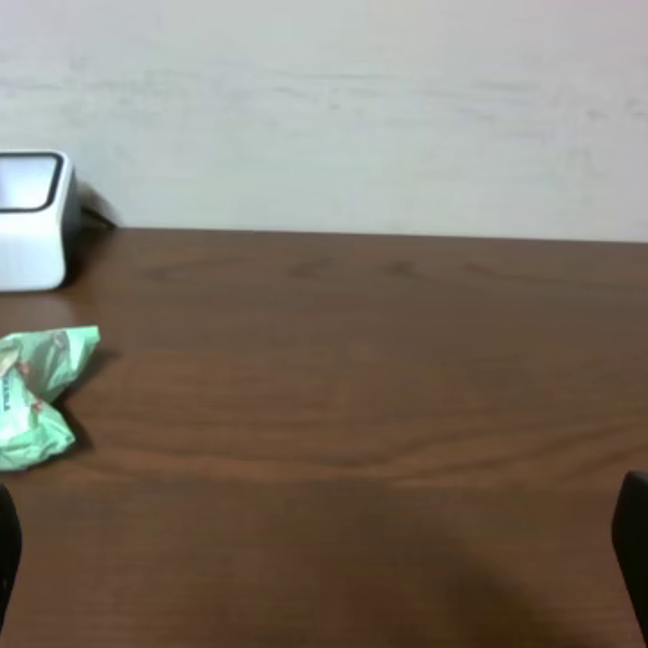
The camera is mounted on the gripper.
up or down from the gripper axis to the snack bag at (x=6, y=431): down
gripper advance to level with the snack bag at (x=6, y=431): 18 cm
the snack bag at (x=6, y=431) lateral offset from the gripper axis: 16 cm to the left
